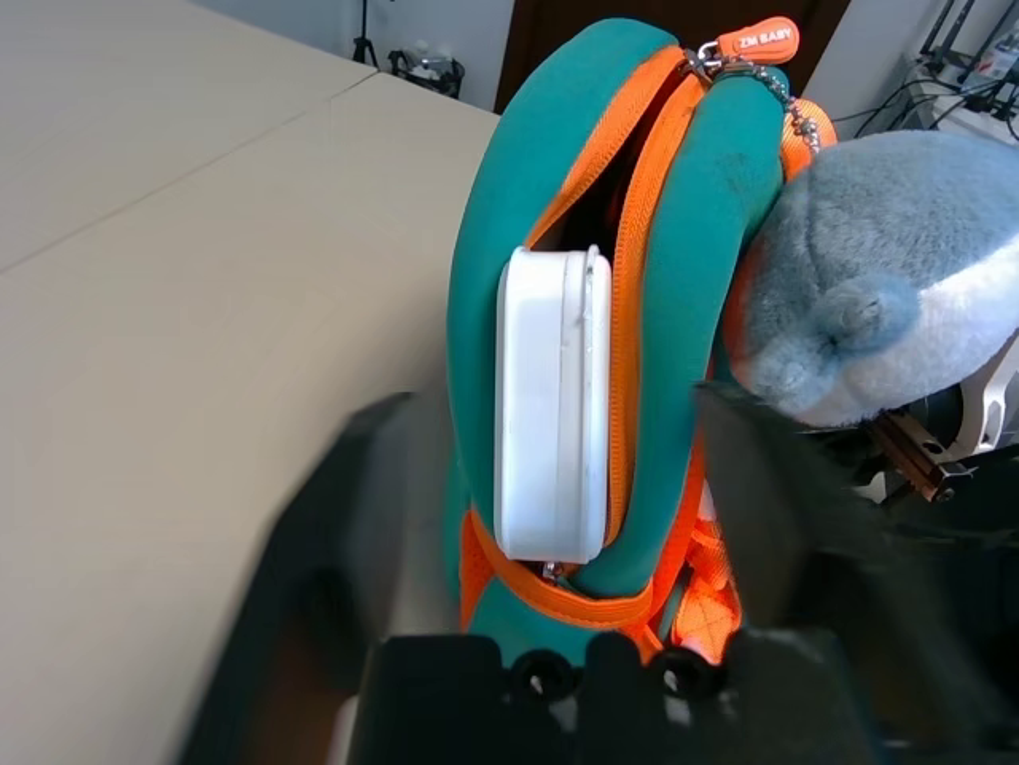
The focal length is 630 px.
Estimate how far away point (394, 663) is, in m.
0.062
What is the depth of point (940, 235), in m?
0.135
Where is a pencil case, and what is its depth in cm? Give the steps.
Position in the image: (551, 400)
Edges: (496, 406), (609, 407)
Size in pixels = sqrt((609 - 496)^2 + (407 - 406)^2) = 113 px
Physical size ≈ 2.9 cm
Depth = focal length * physical size / size in pixels = 630 * 2.9 / 113 = 16.2 cm
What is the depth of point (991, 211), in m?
0.134
